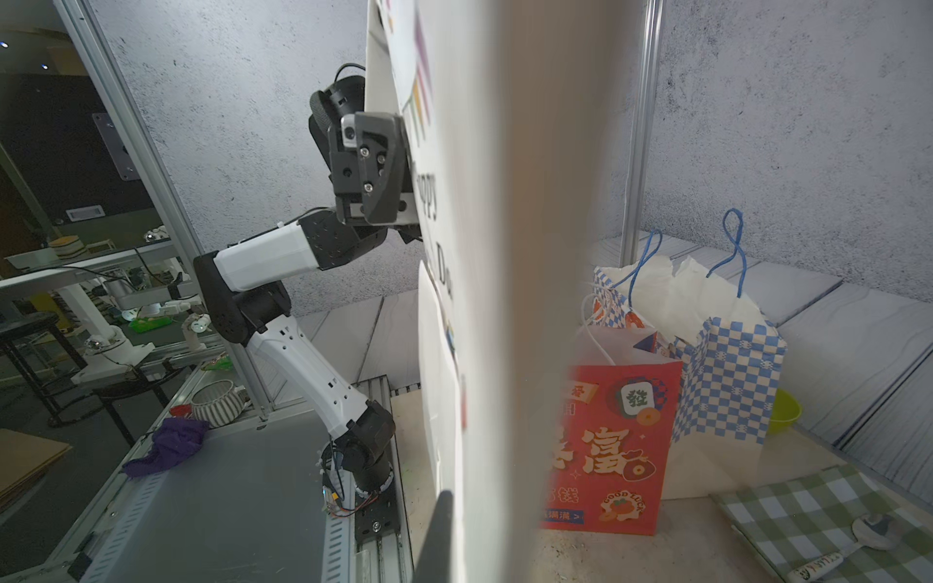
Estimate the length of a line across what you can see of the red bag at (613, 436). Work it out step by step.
Physical span ≈ 27.1 cm
Opposite edges: (597, 531), (633, 330)
Span in the image = √((633 − 597)² + (531 − 330)²) = 204 px
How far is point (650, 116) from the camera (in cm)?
73.1
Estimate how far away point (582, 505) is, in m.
0.453
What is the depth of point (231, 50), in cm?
51.5
